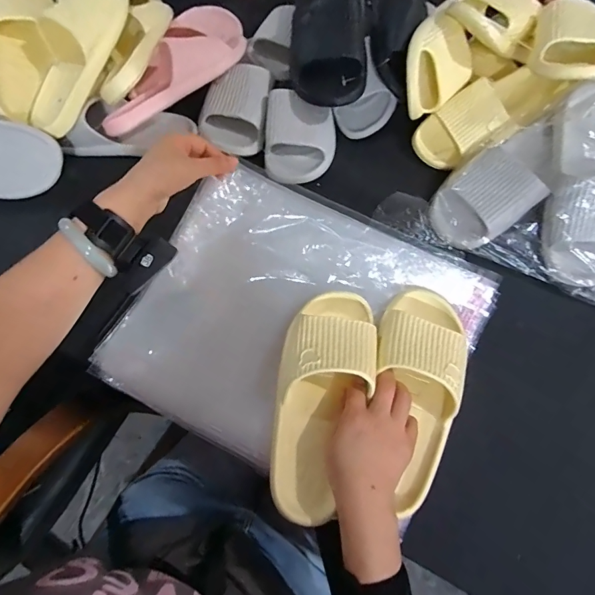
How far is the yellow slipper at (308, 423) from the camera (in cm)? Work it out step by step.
Opposite edges: (335, 292), (309, 526)
Actual span across the view ≈ 25.3 cm
Apparent span = sqrt((335 - 309)^2 + (526 - 292)^2) = 235 px
Focal length ≈ 390 px
Distance from the camera = focal length * actual span / apparent span = 390 * 25.3 / 235 = 42.0 cm
